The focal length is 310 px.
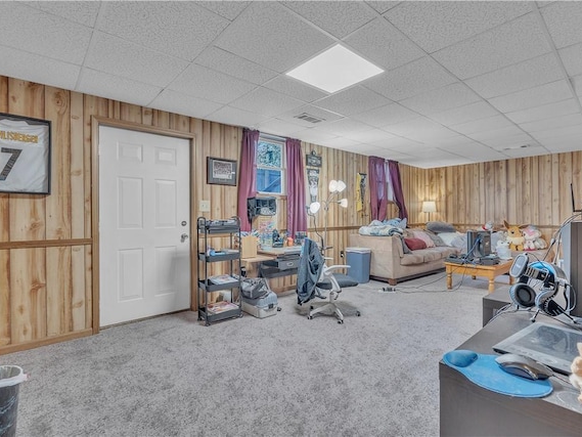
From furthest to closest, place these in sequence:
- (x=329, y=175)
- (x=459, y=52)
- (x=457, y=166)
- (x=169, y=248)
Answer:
(x=457, y=166), (x=329, y=175), (x=169, y=248), (x=459, y=52)

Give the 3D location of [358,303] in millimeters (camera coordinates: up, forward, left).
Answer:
(-1114, 4000, -887)

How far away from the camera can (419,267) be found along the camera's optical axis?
5.44 meters

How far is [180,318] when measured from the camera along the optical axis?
137 inches

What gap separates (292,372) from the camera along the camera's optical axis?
2271 mm

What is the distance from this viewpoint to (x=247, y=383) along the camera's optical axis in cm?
213

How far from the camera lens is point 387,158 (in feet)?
21.4

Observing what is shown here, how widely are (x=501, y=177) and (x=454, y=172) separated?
3.39 ft

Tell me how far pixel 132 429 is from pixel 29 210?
220 cm

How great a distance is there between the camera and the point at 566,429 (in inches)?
25.2

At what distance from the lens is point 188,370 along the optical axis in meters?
2.31

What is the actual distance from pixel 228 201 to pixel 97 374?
2354 millimetres

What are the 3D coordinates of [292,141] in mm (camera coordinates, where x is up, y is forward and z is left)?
(1205, 4797, -18)

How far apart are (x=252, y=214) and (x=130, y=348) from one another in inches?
83.0

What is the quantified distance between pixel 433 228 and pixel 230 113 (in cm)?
560

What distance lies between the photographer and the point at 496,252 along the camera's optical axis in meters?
5.04

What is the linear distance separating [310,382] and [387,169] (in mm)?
5401

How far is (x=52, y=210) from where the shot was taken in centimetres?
288

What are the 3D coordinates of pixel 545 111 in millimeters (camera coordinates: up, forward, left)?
(1267, 3577, -3006)

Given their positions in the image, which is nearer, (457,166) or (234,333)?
(234,333)

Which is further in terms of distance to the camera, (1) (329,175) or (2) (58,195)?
(1) (329,175)

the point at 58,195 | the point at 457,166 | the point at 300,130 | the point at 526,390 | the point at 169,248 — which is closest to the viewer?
the point at 526,390

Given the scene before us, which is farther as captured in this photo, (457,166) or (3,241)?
(457,166)
